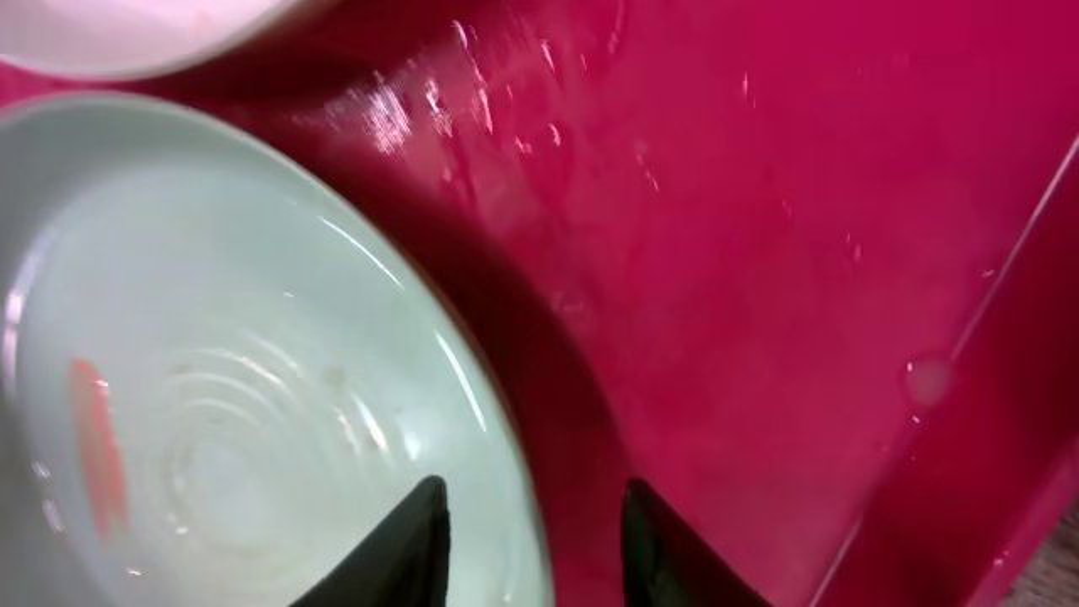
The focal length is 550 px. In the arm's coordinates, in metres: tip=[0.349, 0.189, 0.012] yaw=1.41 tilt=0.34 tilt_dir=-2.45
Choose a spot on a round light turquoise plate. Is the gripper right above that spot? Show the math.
Round light turquoise plate: at (253, 420)
Spot straight below the gripper: (560, 447)
Gap right in the image ≈ -0.080 m
Gap up in the image ≈ -0.005 m (measured in the arm's xy plane; from this camera angle, the point appears above the landing spot)
Image right, in the arm's axes = (cos(yaw), sin(yaw)) = (cos(1.41), sin(1.41)) = (0.160, 0.987)
Image up, in the arm's axes = (-sin(yaw), cos(yaw)) = (-0.987, 0.160)
Move = gap right × image right + gap up × image up = -0.080 × (0.160, 0.987) + (-0.005) × (-0.987, 0.160) = (-0.008, -0.080) m
Goal = tip + move = (0.349, 0.189) + (-0.008, -0.080) = (0.341, 0.109) m
Length of the move = √((-0.008)² + (-0.080)²) = 0.080 m
Lined up (within 0.02 m)? 0.080 ≥ 0.02, so no
